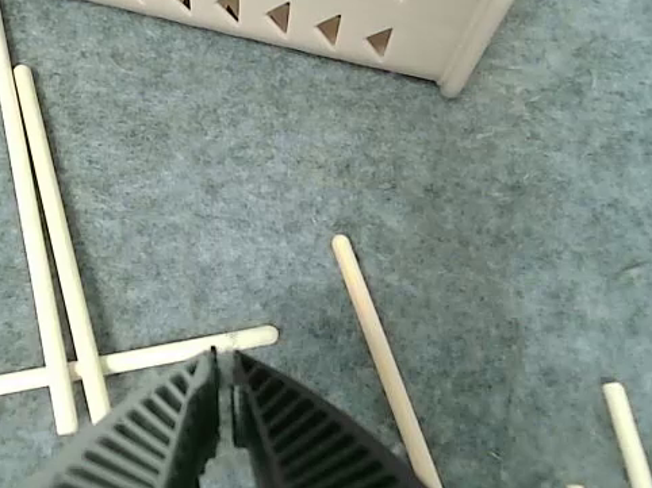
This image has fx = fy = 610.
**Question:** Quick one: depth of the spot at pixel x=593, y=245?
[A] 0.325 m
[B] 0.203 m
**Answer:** [B] 0.203 m

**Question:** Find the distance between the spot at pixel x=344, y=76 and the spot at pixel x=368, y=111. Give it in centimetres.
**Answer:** 1.6 cm

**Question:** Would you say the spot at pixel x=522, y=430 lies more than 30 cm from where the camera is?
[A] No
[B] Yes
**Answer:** [A] No

